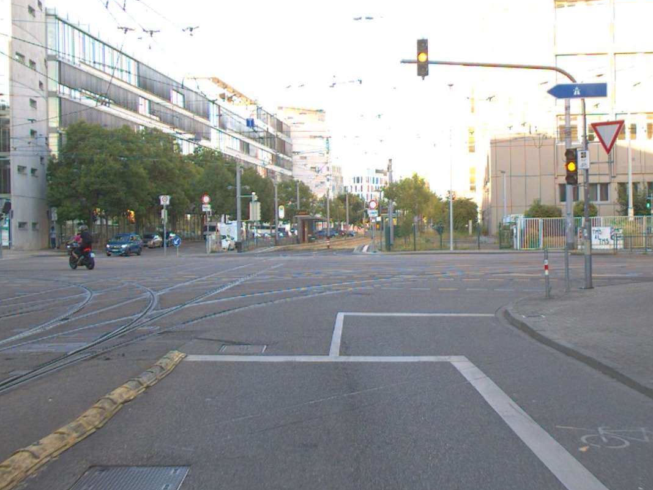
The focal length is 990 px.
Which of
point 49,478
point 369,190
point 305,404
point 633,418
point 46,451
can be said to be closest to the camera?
point 49,478

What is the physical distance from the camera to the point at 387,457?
6.95 meters

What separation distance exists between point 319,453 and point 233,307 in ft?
43.2

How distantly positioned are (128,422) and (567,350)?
656 cm

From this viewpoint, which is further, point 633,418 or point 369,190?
point 369,190

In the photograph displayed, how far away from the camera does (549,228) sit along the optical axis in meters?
66.4

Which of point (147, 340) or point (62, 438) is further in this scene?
point (147, 340)

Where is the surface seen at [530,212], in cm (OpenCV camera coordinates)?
(1395, -215, 6680)

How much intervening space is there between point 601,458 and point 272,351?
6951 mm

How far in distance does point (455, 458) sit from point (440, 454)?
6.6 inches

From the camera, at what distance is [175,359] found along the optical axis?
1157 cm

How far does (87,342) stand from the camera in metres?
14.3

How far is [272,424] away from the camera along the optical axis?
27.1 ft

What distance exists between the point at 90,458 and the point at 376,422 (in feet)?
7.70

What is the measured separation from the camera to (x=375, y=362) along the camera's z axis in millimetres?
11831

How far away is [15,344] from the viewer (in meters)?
14.6

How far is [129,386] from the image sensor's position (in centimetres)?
973

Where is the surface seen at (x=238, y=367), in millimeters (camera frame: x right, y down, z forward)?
(-1006, 1341, 11495)

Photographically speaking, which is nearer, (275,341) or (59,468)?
(59,468)

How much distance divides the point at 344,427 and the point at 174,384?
2780 millimetres

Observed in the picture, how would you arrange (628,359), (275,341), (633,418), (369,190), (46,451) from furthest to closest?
(369,190) → (275,341) → (628,359) → (633,418) → (46,451)

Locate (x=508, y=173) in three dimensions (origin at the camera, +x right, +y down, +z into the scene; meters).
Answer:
(14.75, -5.51, 79.03)

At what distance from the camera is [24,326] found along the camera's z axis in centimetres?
1747
